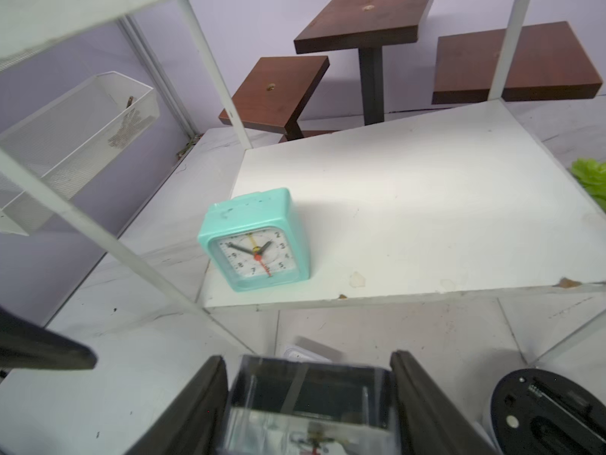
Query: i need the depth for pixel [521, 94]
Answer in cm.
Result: 26.8
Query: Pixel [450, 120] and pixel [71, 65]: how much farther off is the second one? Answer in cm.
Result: 25.9
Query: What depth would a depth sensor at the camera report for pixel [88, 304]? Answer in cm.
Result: 47.0
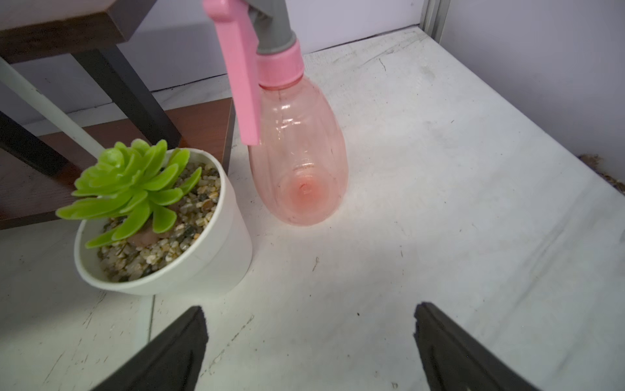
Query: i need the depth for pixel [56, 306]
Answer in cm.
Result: 19.8
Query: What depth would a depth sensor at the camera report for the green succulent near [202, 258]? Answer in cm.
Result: 12.3
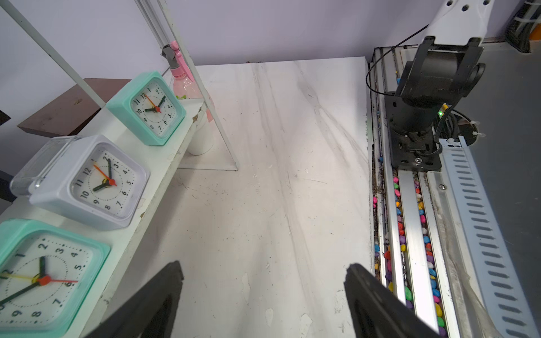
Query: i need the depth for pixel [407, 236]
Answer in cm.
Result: 27.8
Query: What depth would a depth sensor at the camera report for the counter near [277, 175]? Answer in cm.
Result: 37.8
